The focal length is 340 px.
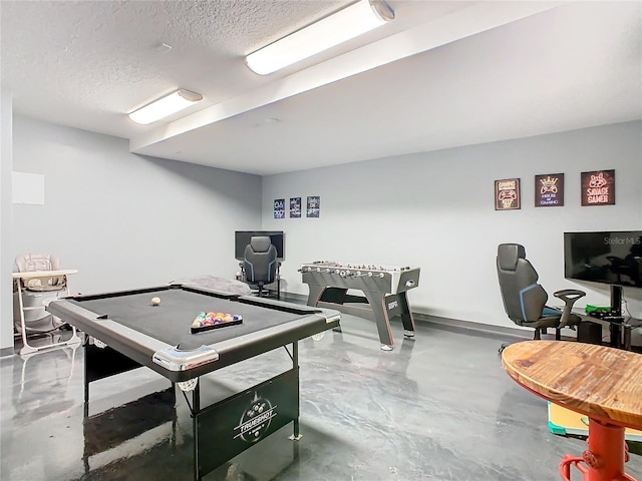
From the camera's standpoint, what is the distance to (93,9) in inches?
82.7

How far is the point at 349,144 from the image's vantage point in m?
4.75

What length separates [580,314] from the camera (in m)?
3.61

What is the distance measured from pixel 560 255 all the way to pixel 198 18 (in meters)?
4.38

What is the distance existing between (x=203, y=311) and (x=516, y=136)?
4.17m

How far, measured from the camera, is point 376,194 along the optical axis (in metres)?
5.57

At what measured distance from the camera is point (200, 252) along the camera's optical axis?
6.11m

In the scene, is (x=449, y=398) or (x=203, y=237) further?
(x=203, y=237)

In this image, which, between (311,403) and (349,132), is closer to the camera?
(311,403)

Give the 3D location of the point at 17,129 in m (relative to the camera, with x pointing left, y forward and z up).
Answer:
(3.64, 4.05, 1.33)

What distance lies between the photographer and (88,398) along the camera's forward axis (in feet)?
8.43

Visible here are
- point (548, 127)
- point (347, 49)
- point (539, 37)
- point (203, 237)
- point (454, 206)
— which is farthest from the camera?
point (203, 237)

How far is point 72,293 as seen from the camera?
4.46 meters

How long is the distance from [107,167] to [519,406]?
5.61 meters

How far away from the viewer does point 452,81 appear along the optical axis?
2732 mm

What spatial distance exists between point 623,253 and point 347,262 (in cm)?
361

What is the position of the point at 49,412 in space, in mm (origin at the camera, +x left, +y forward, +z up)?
(1921, 2396, -1218)

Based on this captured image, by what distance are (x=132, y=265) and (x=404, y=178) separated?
4.37 meters

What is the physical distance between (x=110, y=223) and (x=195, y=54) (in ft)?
10.9

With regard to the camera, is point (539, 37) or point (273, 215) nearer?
point (539, 37)

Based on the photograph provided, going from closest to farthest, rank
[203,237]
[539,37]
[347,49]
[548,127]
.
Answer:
[539,37], [347,49], [548,127], [203,237]

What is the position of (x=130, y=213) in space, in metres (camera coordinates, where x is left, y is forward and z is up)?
(2.89, 5.14, 0.40)

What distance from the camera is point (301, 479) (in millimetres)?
1760
